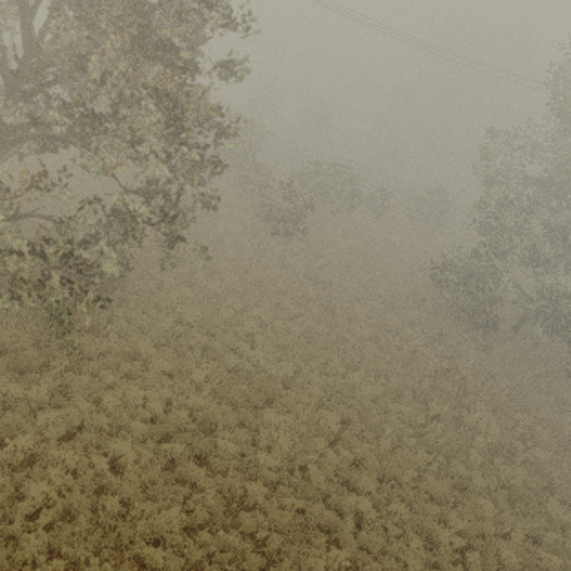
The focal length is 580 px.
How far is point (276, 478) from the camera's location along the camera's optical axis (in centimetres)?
1528

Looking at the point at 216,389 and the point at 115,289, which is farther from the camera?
the point at 115,289

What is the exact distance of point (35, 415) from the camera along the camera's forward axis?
45.6 feet

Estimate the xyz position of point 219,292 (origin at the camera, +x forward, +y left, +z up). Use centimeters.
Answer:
(2257, 263, -32)

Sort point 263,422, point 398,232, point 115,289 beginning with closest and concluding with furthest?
point 263,422, point 115,289, point 398,232

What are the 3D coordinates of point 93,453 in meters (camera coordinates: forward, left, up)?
(13.32, 4.57, -3.99)

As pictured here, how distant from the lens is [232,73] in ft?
51.7

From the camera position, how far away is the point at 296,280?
2552cm

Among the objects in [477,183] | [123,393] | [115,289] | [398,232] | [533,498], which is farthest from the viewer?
[477,183]

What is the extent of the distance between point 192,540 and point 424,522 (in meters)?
6.46

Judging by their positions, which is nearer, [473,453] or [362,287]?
[473,453]

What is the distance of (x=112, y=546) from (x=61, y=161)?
21072 millimetres

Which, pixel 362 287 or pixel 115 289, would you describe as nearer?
pixel 115 289

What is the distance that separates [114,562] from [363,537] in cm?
624

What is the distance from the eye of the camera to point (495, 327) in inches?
1144

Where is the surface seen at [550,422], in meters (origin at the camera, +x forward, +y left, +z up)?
(23.64, -10.34, -5.47)

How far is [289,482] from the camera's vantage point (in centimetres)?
1535

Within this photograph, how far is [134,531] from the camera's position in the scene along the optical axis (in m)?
11.4

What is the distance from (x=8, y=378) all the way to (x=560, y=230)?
23.0 meters
